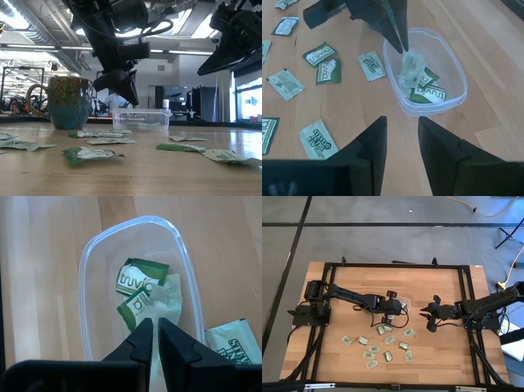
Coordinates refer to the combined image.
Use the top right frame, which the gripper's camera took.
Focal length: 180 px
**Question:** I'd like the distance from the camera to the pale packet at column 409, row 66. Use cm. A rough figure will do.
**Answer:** 29

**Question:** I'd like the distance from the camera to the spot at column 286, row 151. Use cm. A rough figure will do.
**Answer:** 22

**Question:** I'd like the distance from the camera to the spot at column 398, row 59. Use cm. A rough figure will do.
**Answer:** 30

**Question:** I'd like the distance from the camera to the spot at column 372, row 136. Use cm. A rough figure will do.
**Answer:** 8

